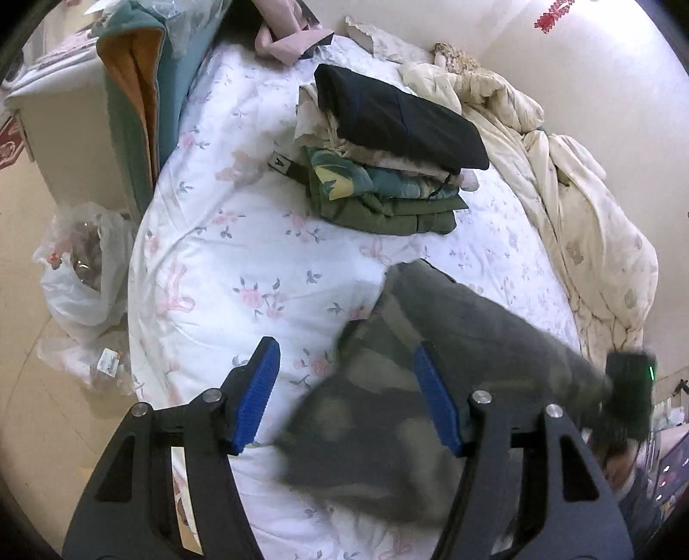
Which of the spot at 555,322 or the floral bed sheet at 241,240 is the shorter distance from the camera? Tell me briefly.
The floral bed sheet at 241,240, I think.
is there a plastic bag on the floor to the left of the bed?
yes, there is
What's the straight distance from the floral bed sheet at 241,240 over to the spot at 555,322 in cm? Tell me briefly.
It comes to 66.8 cm.
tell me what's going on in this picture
a camouflage garment is being moved or folded over a bed with a floral sheet, with the gripper in the foreground. behind it there's a stack of folded clothes with a dark one on top, and a bunched-up cream blanket lies along the wall. a clear plastic bag sits on the tan floor at the left.
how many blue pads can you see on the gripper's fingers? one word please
two
